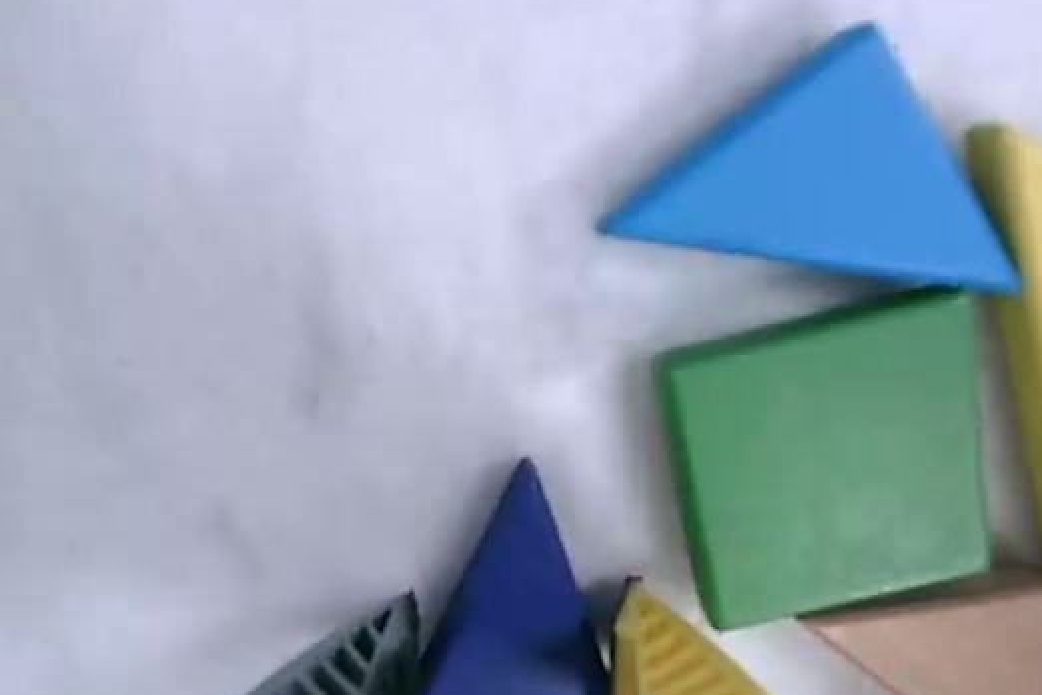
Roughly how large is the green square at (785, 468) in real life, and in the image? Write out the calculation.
True size ≈ 3.4 cm
Edge pixels: (677, 492), (979, 425)
Size in pixels = √((979 - 677)² + (492 - 425)²) = 309 px
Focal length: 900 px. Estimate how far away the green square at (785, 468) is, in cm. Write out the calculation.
Depth = focal length × true size / size in pixels = 900 × 3.4 / 309 = 9.9 cm
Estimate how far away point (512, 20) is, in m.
0.097
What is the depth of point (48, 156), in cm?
10.1
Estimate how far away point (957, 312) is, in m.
0.099
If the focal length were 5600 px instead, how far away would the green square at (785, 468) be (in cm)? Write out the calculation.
Depth = focal length × true size / size in pixels = 5600 × 3.4 / 309 = 61.6 cm
